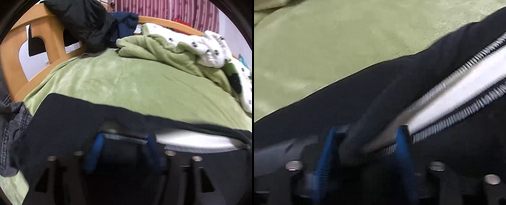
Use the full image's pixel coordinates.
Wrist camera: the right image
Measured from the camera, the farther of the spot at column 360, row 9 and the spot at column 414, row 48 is the spot at column 360, row 9.
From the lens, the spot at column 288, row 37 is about twenty-seven centimetres away.
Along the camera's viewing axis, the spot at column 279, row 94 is twenty centimetres out.
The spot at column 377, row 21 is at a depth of twenty-three centimetres.
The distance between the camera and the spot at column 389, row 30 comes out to twenty-one centimetres.
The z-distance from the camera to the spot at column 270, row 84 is twenty-two centimetres.
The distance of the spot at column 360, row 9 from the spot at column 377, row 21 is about five centimetres.
